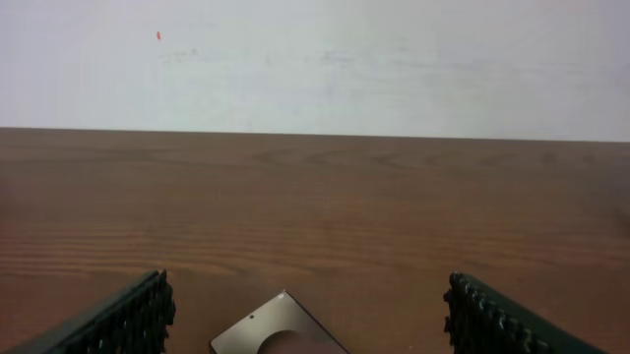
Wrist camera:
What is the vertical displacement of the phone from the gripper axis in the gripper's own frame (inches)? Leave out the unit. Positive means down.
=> 5.9
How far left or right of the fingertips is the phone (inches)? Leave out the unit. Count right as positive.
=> -1.2
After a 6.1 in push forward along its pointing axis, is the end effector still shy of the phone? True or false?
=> False.
